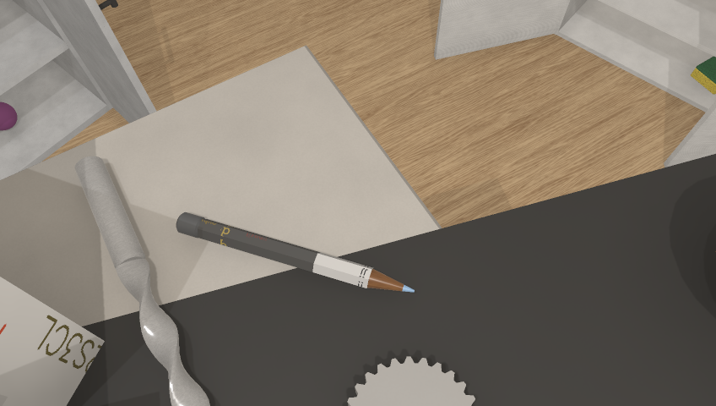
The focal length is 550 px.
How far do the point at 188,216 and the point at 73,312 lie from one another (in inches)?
2.28

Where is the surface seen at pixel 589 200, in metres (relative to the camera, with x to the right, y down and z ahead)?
(0.099, -0.001, 0.235)

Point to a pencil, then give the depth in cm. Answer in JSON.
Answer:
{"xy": [286, 253], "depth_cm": 21.8}

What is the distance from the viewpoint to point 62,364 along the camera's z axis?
0.190 meters

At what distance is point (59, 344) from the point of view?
0.185m

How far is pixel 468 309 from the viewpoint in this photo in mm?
213

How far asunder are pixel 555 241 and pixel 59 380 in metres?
0.194

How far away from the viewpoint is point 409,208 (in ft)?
0.774

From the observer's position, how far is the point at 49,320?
177 millimetres

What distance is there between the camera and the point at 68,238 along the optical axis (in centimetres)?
23.3

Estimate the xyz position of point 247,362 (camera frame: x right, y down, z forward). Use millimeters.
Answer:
(-41, 60, 206)

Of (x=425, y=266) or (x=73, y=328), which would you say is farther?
(x=425, y=266)

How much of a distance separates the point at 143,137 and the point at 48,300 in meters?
0.083

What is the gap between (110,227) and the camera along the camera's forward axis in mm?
222

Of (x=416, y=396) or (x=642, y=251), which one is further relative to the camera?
(x=642, y=251)

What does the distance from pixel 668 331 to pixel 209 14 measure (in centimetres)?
151.9

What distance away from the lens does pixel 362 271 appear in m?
0.213

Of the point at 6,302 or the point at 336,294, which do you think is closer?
the point at 6,302
